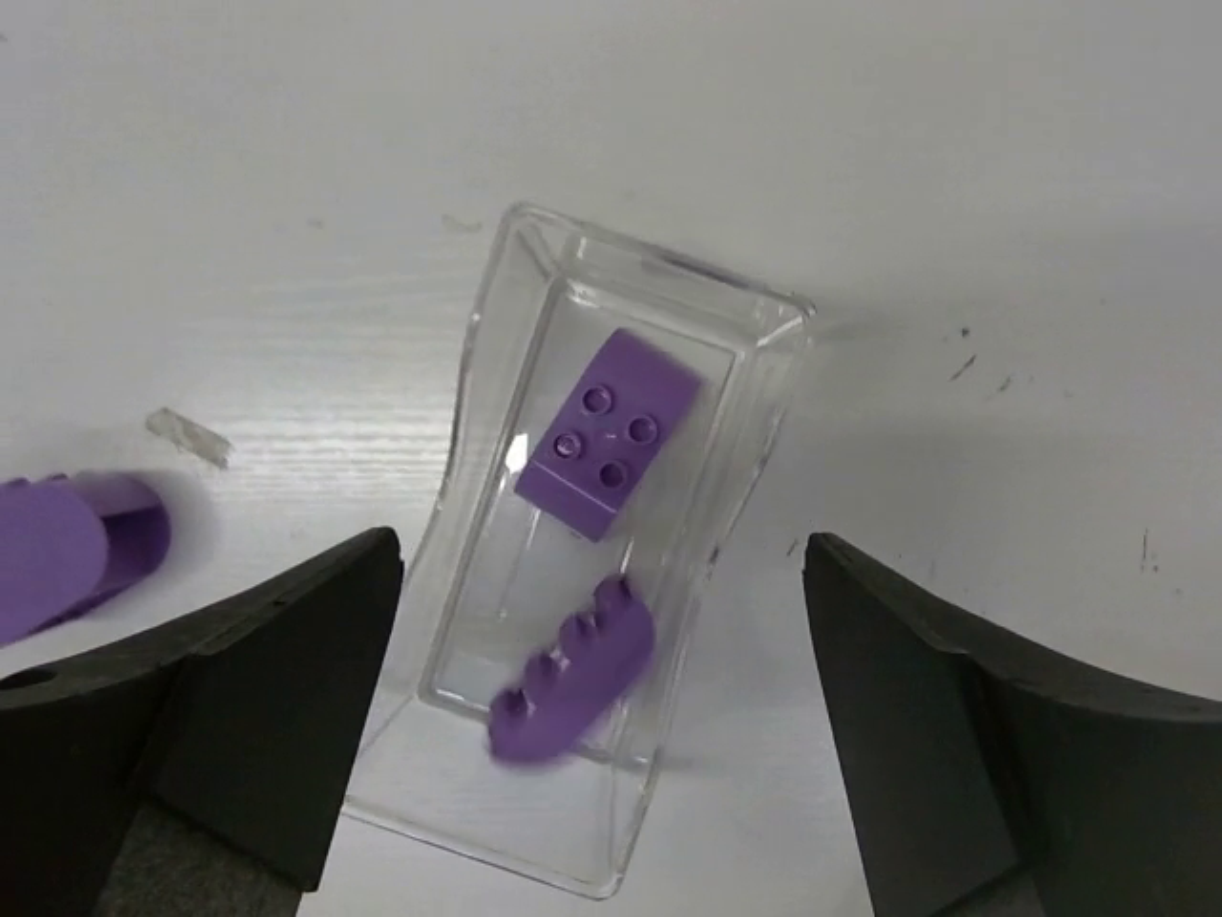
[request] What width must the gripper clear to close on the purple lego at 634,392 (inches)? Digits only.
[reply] 1.2
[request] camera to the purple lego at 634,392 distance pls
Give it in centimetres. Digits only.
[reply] 22.2
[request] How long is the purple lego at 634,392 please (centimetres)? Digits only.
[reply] 5.8
